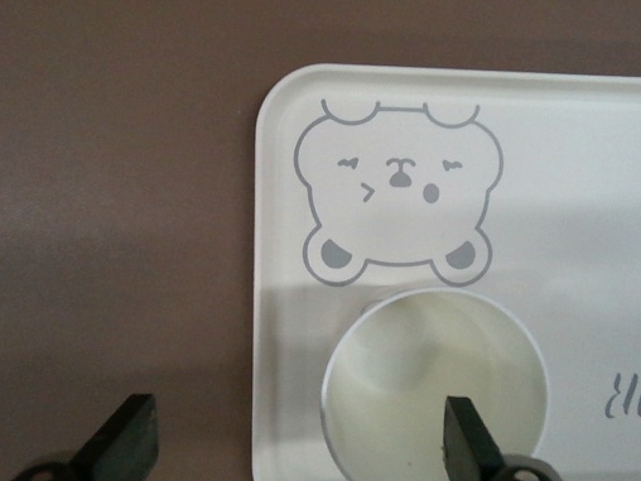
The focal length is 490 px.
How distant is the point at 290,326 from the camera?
0.239m

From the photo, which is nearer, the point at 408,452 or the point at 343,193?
the point at 408,452

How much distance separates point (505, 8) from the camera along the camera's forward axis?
24.2cm

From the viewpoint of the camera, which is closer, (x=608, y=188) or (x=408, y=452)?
(x=408, y=452)

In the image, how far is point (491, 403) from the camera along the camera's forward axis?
8.17 inches

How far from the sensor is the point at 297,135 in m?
0.236

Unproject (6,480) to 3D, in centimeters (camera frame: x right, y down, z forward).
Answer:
(-15.1, 11.5, 23.7)

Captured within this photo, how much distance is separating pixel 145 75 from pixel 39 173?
0.226ft

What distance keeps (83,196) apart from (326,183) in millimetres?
116

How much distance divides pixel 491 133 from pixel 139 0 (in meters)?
0.183

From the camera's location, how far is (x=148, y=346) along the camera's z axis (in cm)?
23.9

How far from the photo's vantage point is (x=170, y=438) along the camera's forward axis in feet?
0.787

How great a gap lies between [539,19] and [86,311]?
10.51 inches

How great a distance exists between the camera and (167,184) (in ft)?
0.778

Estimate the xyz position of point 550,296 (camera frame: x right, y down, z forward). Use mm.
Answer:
(117, 28, 245)

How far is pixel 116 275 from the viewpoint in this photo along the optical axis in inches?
9.33

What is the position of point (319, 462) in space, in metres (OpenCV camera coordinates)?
(0.000, 0.109, 0.240)

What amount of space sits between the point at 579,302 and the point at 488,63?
130mm

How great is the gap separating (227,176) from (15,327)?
0.409 ft

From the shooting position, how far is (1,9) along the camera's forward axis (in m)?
0.232
